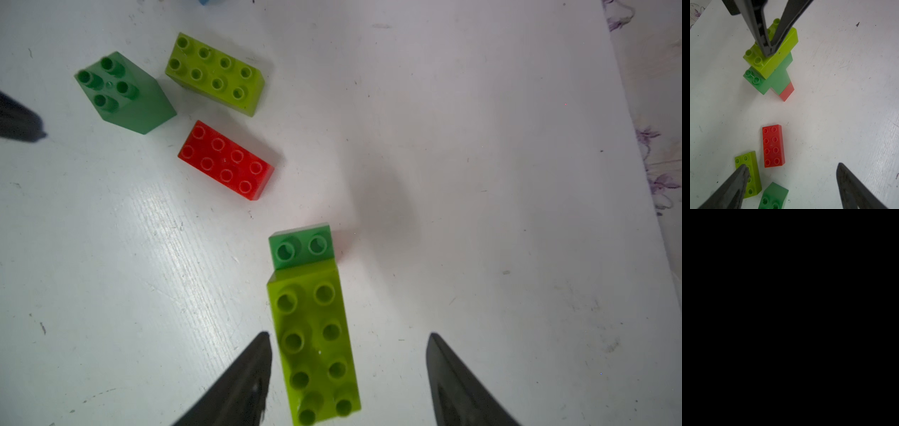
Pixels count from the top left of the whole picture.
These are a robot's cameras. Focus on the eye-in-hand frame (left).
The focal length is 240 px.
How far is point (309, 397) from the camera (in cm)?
10.3
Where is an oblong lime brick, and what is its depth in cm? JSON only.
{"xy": [313, 342], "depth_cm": 10.5}
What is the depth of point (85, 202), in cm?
19.6
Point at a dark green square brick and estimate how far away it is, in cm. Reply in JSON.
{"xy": [123, 92], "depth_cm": 16.1}
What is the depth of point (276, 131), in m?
0.212
